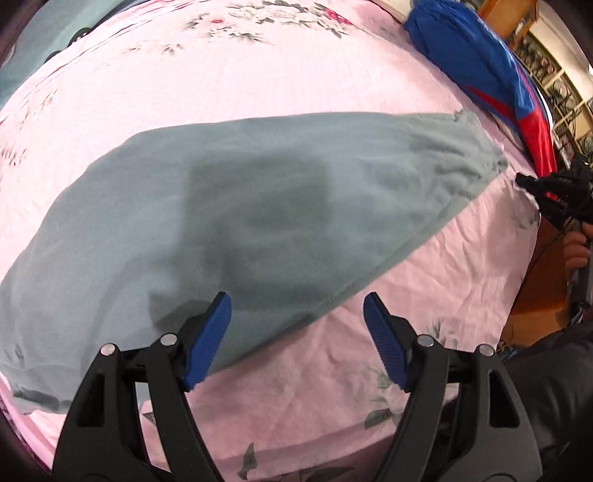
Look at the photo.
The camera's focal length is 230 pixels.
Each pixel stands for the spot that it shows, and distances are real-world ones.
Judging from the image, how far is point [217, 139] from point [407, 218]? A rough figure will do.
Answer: 17 cm.
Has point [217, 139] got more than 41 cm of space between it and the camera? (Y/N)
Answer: N.
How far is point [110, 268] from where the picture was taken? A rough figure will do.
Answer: 12 cm.
